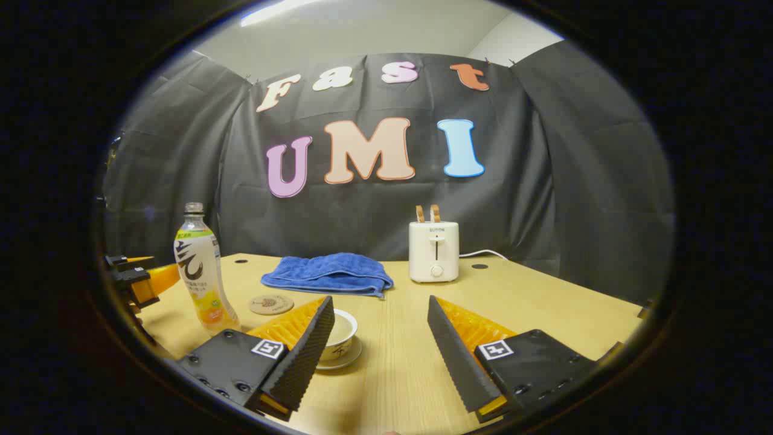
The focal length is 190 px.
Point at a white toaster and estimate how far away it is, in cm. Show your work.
Pixel: (433, 251)
Edges: (409, 251), (458, 251)
Size in the image = 458 - 409 = 49 px
Real size ~ 12.9 cm
Depth = focal length * real size / size in the image = 190 * 12.9 / 49 = 50.0 cm
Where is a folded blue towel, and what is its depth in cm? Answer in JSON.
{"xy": [330, 271], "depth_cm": 46.0}
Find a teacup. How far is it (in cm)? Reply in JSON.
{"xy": [343, 332], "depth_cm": 19.7}
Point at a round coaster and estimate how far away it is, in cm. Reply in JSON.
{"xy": [271, 303], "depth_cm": 31.8}
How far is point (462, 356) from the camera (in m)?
0.067
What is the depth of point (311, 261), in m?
0.558
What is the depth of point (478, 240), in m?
0.737
